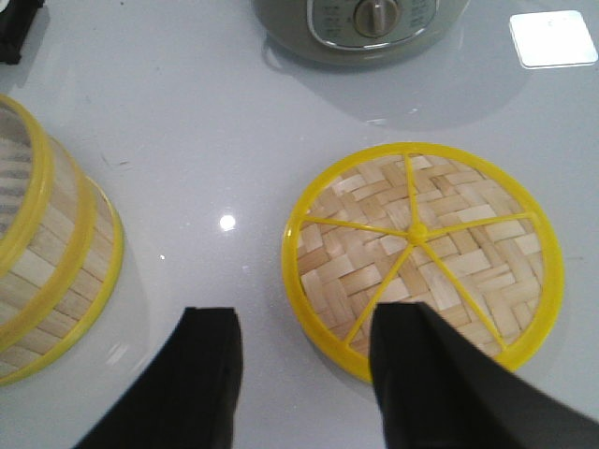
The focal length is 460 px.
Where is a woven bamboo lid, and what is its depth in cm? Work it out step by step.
Position in the image: (404, 222)
Edge pixels: (283, 269), (558, 248)
Size in the image = √((558 − 283)² + (269 − 248)²) = 276 px
Actual size ≈ 21.9 cm
Depth = focal length × actual size ÷ size in the image = 460 × 21.9 ÷ 276 = 36.5 cm
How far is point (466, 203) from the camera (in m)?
0.38
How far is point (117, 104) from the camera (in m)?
0.52
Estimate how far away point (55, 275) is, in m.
0.34
